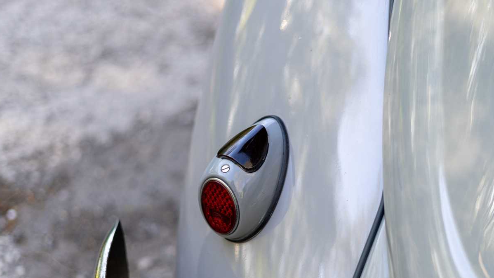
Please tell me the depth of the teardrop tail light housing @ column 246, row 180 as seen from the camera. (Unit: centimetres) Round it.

98 centimetres.

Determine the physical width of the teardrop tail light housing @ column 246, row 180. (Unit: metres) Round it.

0.08 metres.

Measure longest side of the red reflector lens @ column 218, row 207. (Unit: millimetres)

59 millimetres.

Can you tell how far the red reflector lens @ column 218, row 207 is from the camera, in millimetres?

997 millimetres.

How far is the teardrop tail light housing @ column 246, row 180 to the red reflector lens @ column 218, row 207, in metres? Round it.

0.04 metres.

